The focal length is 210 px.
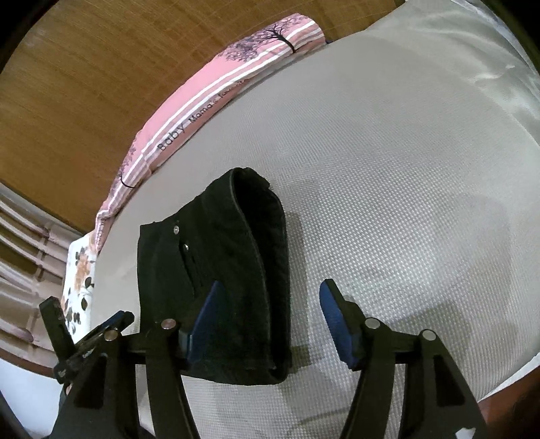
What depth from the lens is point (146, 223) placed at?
1.397ft

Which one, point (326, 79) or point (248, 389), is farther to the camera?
point (326, 79)

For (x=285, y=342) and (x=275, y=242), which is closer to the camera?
(x=285, y=342)

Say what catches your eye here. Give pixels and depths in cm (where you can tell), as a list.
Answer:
- wooden headboard (84, 84)
- pants (230, 263): 15.7 cm
- floral pillow (79, 280)

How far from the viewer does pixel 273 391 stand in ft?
0.466

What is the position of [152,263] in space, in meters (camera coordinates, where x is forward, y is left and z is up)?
(0.253, 0.161, -0.046)

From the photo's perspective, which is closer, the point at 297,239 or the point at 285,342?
the point at 285,342

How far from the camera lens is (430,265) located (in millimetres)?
117

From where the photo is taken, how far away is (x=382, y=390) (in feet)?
0.138

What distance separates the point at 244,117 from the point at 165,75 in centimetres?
36.8

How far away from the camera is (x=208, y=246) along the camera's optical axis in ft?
0.564

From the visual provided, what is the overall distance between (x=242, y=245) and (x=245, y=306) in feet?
0.147

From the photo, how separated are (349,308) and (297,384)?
0.338 ft

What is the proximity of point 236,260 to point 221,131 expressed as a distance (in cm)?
32.3

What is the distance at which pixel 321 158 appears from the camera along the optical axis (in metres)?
0.212

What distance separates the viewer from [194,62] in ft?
1.389

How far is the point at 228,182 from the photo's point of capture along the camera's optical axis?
0.149m

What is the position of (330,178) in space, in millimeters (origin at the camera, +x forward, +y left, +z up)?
(196, -61, 51)
